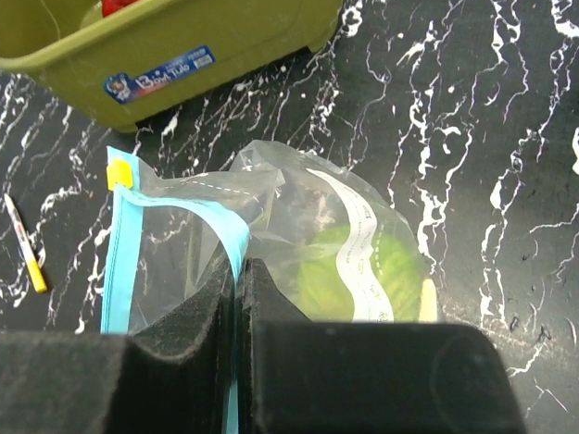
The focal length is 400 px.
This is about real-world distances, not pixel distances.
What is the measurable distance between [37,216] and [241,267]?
482mm

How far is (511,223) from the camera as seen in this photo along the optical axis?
0.366 meters

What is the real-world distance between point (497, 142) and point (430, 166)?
6.4cm

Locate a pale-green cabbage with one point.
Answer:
[396,271]

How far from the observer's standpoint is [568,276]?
0.343 m

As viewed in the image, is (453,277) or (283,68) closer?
(453,277)

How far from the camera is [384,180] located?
40.6cm

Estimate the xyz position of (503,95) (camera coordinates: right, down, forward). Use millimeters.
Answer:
(208, -118, 405)

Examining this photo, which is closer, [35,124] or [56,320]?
[56,320]

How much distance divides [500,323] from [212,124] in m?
0.360

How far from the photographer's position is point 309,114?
0.451 meters

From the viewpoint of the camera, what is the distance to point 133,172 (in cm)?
16.7

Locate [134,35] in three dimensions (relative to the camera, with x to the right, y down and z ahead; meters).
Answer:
(-0.143, -0.168, 0.362)

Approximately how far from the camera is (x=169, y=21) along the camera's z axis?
0.359 metres

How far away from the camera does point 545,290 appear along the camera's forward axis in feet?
1.127

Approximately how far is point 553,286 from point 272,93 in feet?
1.106

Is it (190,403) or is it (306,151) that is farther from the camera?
(306,151)

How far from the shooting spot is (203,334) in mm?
78
